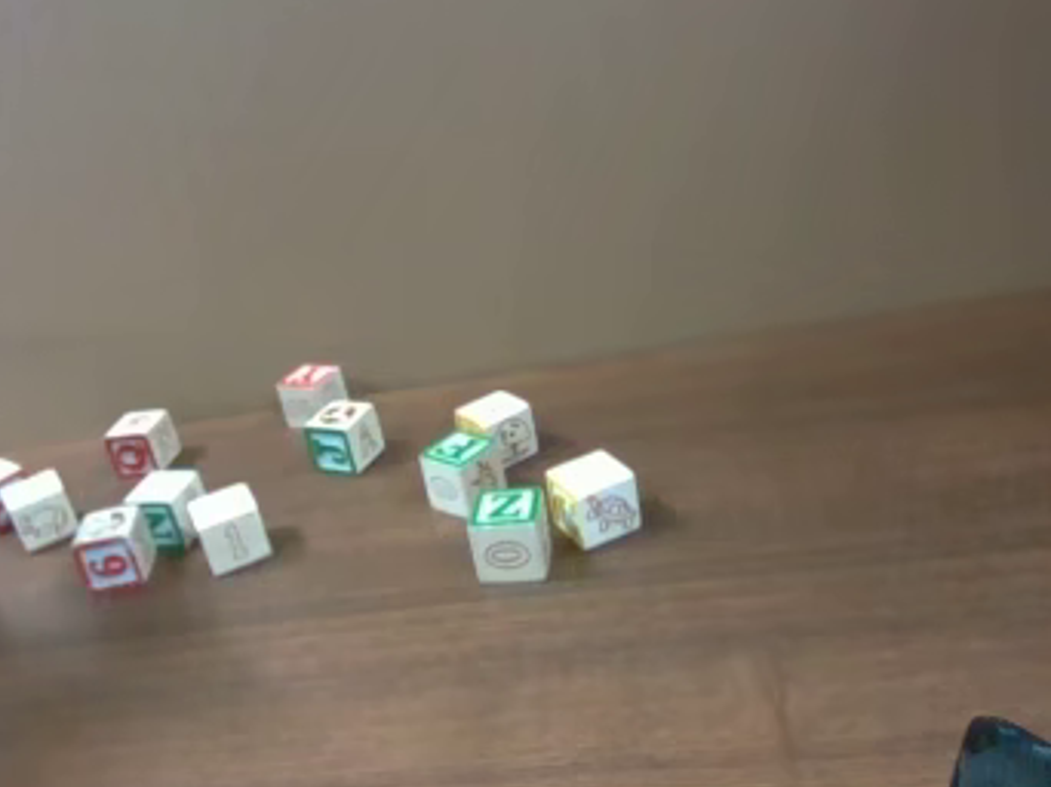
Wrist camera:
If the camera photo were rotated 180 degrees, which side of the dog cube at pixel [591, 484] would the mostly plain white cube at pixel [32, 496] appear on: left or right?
right
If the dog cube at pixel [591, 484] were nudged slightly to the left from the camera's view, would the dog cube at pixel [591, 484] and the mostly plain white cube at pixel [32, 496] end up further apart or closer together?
closer together
